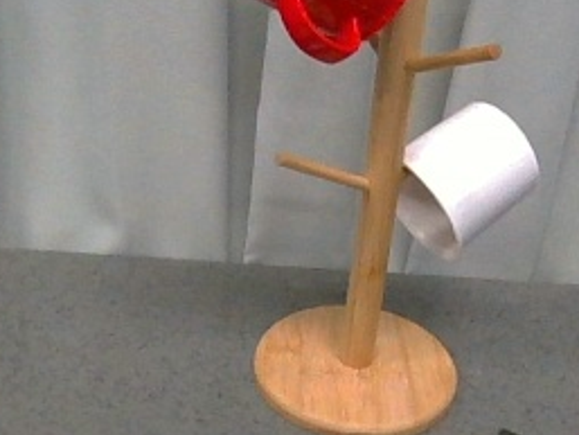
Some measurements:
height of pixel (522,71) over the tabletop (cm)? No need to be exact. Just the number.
17
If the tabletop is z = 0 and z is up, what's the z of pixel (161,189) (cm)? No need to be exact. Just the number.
6
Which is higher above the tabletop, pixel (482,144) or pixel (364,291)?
pixel (482,144)
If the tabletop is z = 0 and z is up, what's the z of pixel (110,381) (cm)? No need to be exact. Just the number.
0
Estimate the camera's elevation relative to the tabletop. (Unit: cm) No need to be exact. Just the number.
35
